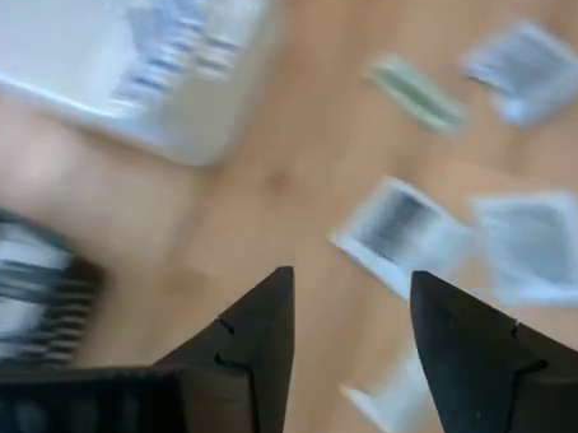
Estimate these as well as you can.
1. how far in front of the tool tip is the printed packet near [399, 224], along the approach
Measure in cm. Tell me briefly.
11 cm.
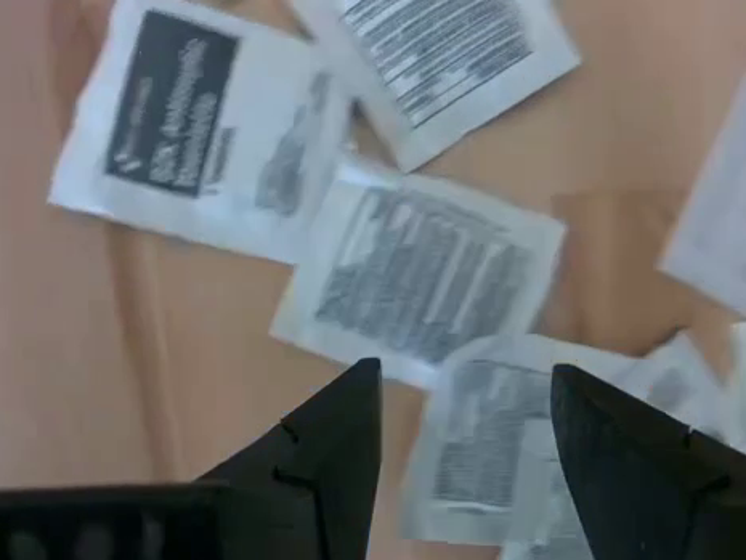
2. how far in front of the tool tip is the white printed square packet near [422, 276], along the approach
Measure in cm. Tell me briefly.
2 cm.
